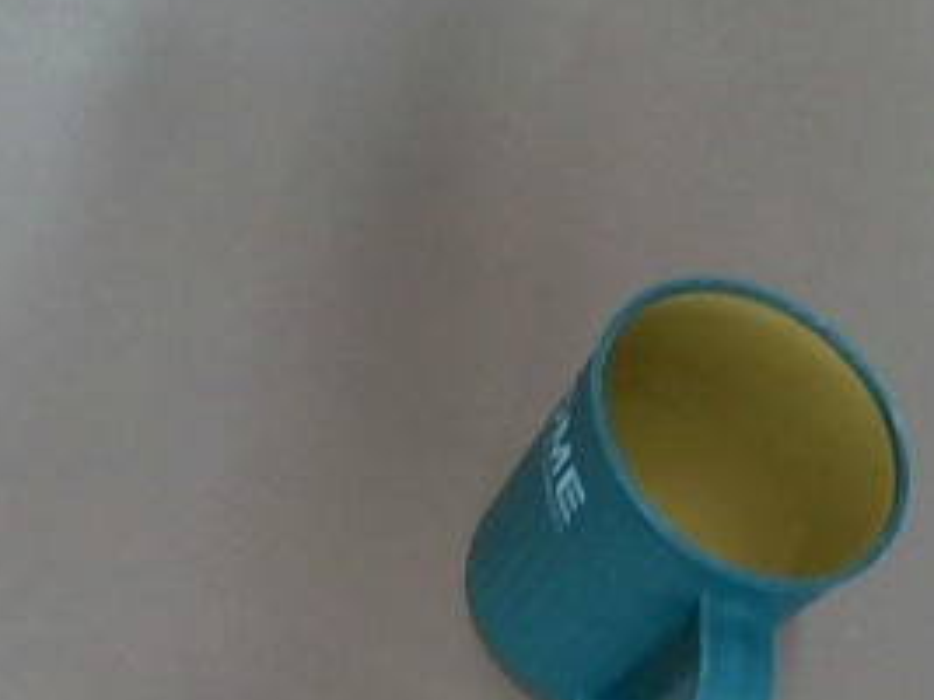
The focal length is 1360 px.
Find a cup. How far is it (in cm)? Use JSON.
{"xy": [718, 470], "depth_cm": 36.2}
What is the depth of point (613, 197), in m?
0.461
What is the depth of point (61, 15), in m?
0.421
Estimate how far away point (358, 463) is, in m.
0.382
